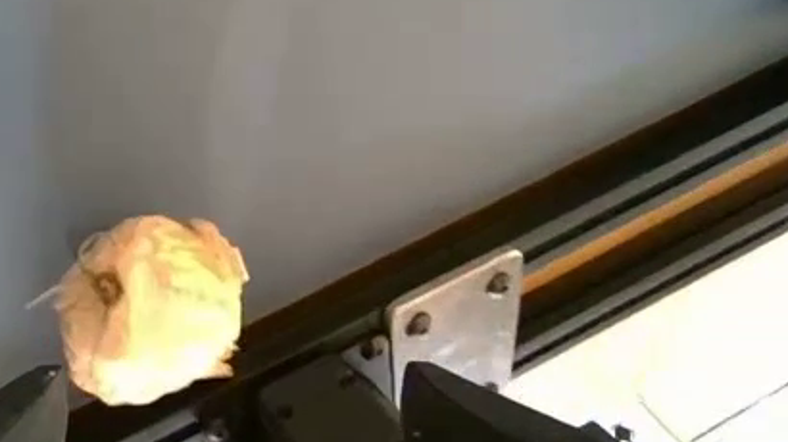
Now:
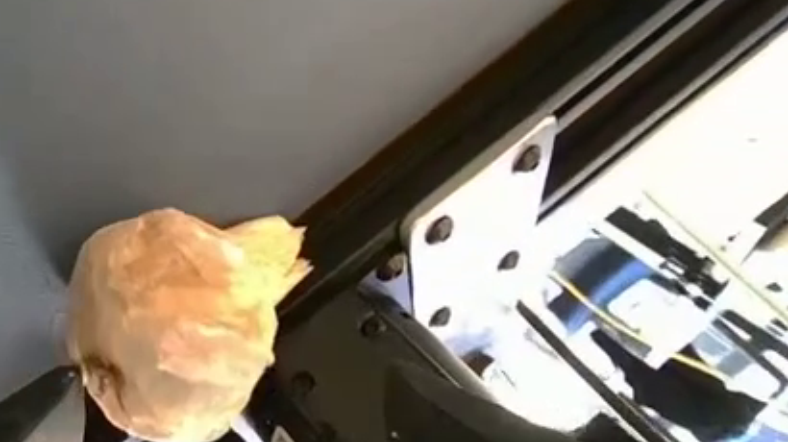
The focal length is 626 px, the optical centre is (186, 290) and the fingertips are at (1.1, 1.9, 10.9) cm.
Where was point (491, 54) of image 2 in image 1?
[459, 213]
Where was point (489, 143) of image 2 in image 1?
[462, 262]
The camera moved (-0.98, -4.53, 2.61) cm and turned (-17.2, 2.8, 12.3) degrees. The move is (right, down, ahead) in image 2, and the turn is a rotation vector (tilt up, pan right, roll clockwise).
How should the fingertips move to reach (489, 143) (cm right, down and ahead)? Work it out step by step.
Match in image 1: (462, 262)
Lens distortion: small
With the camera's turn undone = (462, 262) rotated by (17.2, -2.8, -12.3) degrees = (412, 9)
Shift in y = 9 - 143 = -134 px
Pixels from centre = 9 - 290 = -281 px
Depth = (focal length * move down - pixels from centre * move ahead) / shift = (626 * (-4.53) - (-281) * 2.61) / (-134) = (-2835.78 - (-733.41)) / (-134) = -2102.37 / (-134) = 15.7 cm
Right of the camera = (x - centre x) * depth / focal length = (489 - 186) * 15.7 / 626 = 7.6 cm
Down from the camera = (y - centre y) * depth / focal length = (143 - 290) * 15.7 / 626 = -3.7 cm
Offset = (right, down, depth) - fingertips = (7.6, -3.7, 15.7) - (1.1, 1.9, 10.9) = (6.5, -5.6, 4.8) cm
Would closing now pinch that exact spot? no
